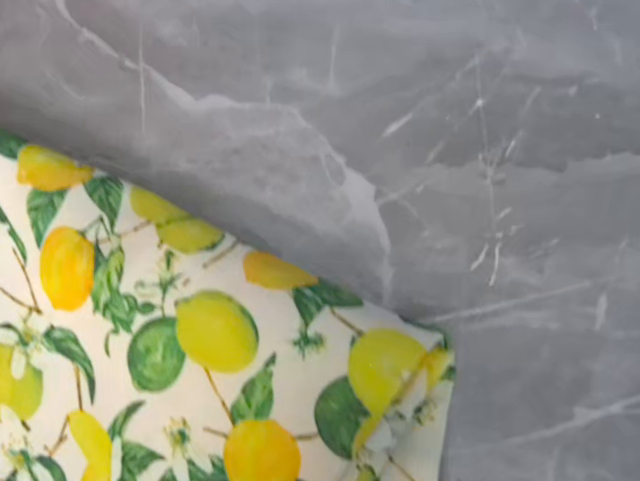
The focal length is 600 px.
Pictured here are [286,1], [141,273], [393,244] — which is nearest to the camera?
[141,273]

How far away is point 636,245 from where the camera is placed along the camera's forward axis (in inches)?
7.63

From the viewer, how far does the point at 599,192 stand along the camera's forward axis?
0.200 meters

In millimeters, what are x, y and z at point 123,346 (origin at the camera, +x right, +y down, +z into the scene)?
(-59, 30, 178)

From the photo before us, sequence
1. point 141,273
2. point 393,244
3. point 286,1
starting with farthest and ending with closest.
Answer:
point 286,1 > point 393,244 > point 141,273

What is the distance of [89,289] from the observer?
181 mm

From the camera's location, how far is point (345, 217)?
0.672ft

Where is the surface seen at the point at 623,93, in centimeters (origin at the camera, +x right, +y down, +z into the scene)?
(10.0, -4.4, 20.8)

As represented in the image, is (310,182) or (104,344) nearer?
(104,344)

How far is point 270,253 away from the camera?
0.204 metres

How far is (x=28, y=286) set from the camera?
18.3cm

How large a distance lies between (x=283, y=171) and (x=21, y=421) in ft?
0.367

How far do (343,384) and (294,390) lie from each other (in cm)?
1.4

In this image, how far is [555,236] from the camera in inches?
7.75

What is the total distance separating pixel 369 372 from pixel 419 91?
0.098 meters

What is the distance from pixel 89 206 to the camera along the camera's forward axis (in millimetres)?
189

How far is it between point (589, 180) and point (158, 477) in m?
0.161

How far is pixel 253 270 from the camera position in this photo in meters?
0.180

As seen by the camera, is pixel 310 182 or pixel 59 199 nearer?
pixel 59 199

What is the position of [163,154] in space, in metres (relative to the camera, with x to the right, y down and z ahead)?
(-0.055, -0.027, 0.216)

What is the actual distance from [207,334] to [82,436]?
0.051 metres

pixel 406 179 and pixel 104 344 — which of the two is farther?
pixel 406 179

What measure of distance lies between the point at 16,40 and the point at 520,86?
18.3 centimetres
